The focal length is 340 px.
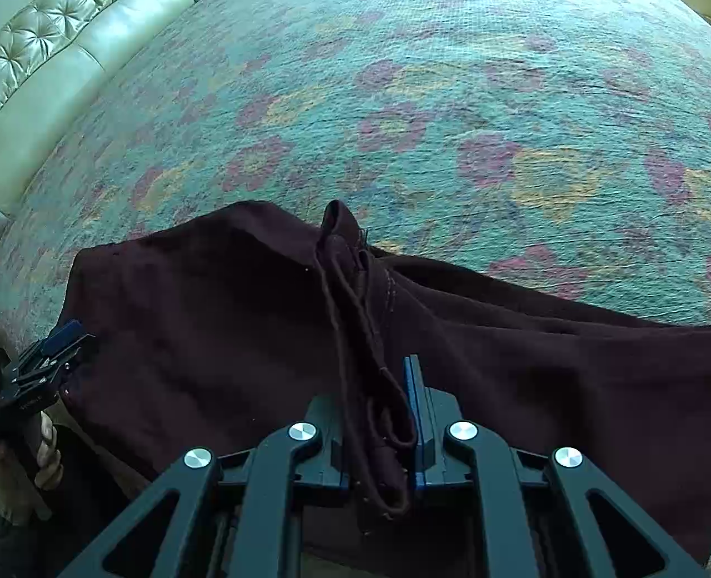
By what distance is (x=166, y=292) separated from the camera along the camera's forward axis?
0.854 feet

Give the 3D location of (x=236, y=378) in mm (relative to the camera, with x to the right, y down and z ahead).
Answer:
(-79, 58, 210)

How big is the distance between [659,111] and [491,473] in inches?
15.73

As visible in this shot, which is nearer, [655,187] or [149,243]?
[655,187]

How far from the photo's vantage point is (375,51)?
0.36 meters

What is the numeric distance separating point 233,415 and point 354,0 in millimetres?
693

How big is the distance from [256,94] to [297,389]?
0.37 m

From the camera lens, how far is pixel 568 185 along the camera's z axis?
8.36 inches

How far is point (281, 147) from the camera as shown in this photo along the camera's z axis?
0.31 m

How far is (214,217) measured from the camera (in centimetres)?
26.3

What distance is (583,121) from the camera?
0.23 m

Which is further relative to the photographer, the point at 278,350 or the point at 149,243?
the point at 149,243

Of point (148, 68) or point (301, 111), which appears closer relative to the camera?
point (301, 111)

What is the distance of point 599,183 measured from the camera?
8.08 inches

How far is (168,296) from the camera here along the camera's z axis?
258mm

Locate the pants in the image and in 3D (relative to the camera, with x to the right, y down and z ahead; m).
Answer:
[218, 332], at (-0.098, 0.031, 0.229)

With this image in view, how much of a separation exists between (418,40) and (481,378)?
41.3 cm

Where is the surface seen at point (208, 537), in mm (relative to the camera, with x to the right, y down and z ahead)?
(-32, 51, 52)
